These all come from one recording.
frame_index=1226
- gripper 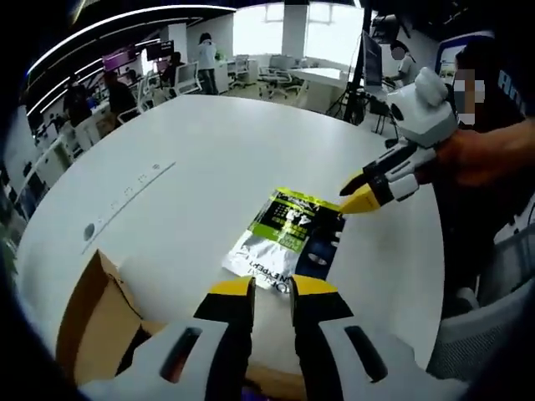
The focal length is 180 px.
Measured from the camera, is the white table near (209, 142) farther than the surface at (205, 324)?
yes
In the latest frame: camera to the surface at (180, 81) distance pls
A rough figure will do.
2018 millimeters
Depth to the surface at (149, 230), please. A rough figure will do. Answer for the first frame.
217 millimeters
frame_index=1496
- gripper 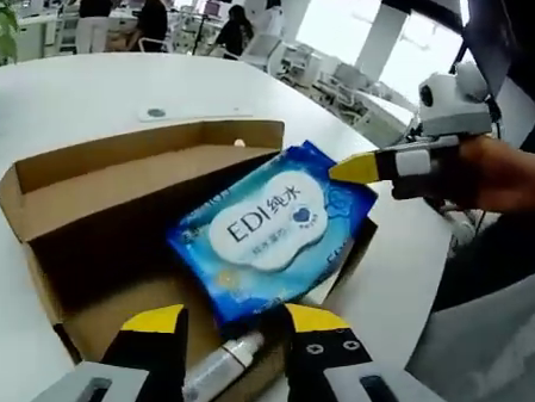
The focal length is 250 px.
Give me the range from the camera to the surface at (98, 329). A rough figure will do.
155 millimeters
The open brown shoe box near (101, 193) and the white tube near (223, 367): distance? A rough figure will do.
170 millimeters
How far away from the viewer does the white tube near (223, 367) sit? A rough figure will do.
157 millimeters
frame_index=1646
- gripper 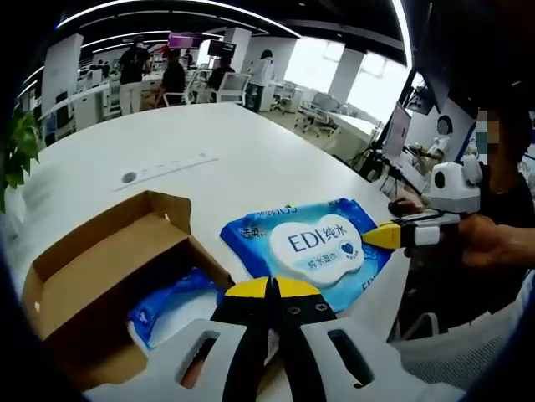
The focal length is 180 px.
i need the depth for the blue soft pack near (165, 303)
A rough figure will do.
134 millimeters
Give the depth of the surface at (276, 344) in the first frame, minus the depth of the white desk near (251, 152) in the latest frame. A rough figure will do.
-393 millimeters
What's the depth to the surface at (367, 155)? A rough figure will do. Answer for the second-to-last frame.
207 millimeters
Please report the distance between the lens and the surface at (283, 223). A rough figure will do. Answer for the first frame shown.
239 millimeters
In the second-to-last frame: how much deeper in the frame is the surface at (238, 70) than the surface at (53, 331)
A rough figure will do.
807 millimeters
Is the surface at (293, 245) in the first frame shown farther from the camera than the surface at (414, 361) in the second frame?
no
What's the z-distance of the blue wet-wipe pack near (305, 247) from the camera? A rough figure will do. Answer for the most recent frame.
145 millimeters
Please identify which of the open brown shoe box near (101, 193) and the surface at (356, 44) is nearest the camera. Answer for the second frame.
the open brown shoe box near (101, 193)
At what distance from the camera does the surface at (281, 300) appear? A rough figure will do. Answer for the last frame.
82 millimeters
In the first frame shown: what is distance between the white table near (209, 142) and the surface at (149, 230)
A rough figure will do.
250 millimeters
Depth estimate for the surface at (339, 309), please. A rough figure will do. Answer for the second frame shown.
273 millimeters
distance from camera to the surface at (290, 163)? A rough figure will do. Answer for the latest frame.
542 millimeters
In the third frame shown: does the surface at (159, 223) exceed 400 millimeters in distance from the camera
no
